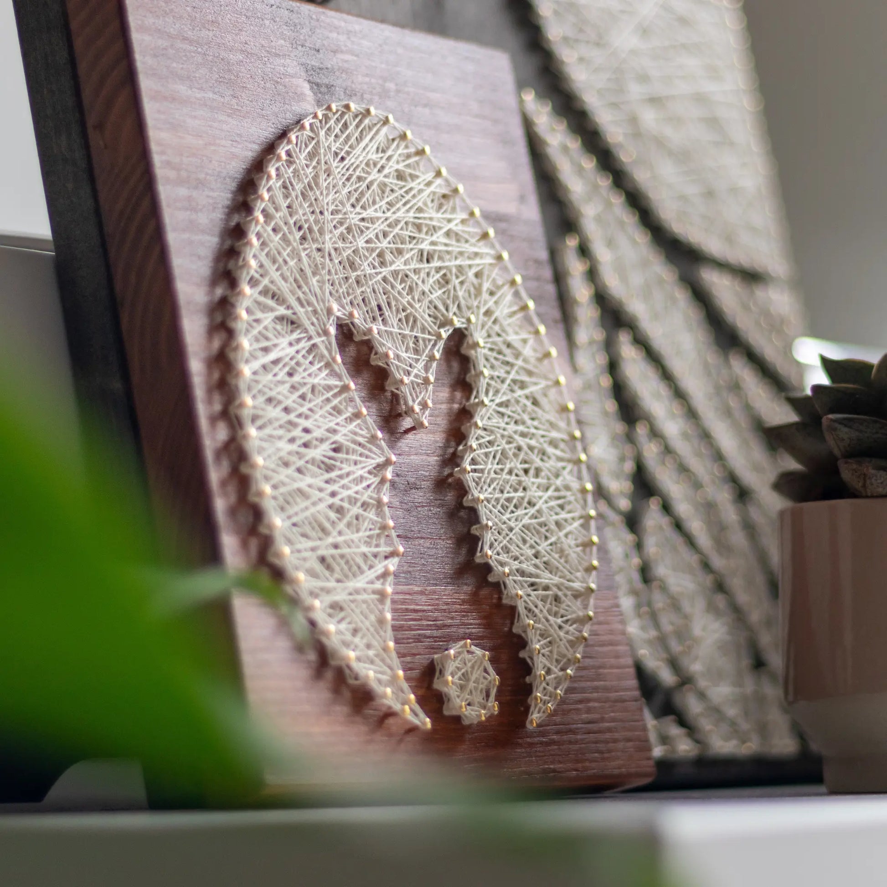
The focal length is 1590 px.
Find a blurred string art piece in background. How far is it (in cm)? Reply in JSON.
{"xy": [676, 462], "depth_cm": 67.1}
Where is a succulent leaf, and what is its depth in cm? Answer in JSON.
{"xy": [809, 486], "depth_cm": 55.4}
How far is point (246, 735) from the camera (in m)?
0.26
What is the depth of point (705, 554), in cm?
67.1
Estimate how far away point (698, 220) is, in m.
0.71
